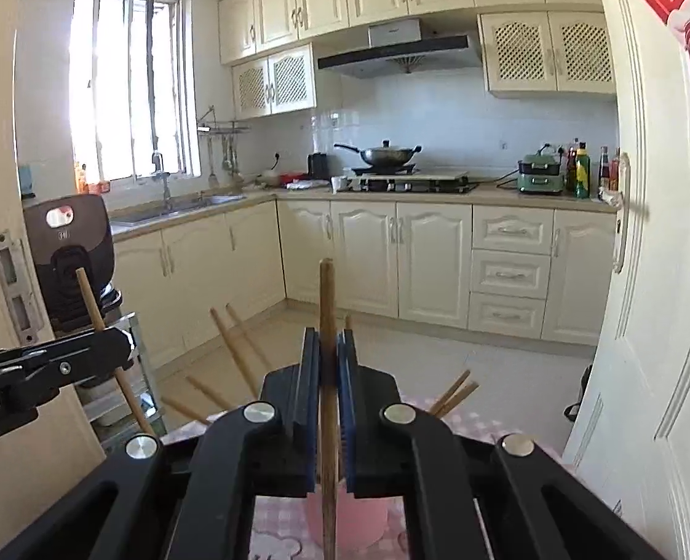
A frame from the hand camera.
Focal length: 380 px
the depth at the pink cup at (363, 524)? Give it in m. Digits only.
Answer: 0.28
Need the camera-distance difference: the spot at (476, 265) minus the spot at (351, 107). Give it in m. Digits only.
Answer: -0.60
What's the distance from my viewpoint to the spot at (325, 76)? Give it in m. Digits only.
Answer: 2.24
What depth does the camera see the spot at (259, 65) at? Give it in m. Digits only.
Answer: 2.32
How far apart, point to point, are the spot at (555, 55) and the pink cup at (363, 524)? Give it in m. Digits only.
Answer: 2.04
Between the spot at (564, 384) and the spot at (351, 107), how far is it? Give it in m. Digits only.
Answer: 2.13
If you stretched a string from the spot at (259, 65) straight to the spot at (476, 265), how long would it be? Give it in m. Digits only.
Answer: 1.98
